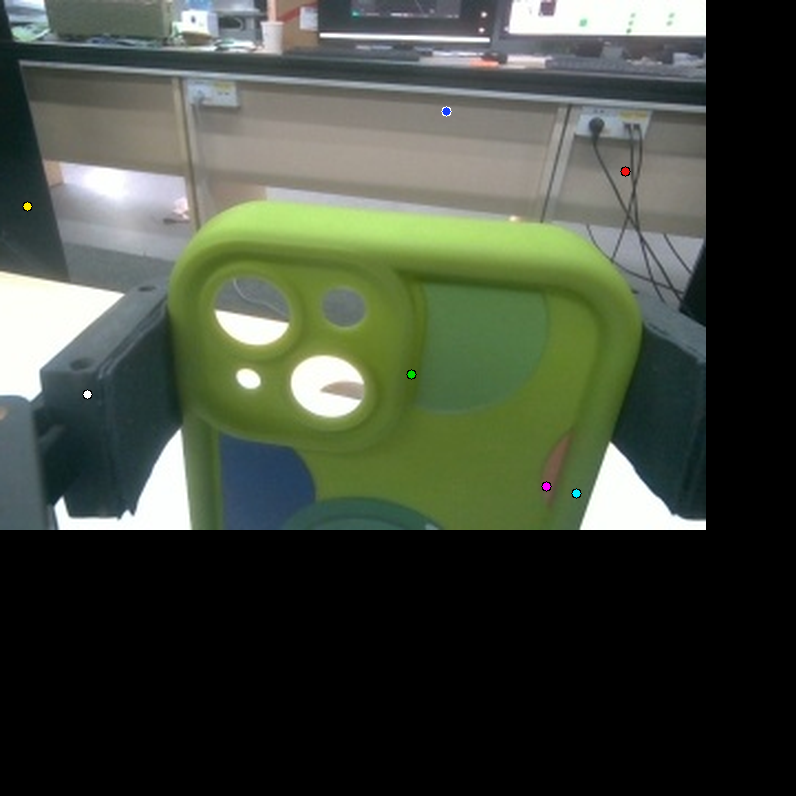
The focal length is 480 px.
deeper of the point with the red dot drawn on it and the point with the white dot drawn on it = The point with the red dot drawn on it
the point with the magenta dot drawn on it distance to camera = 8cm
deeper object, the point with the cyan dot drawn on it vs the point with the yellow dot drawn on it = The point with the yellow dot drawn on it
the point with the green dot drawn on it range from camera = 7cm
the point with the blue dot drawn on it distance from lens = 141cm
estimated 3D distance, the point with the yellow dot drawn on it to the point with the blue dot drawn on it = 121cm
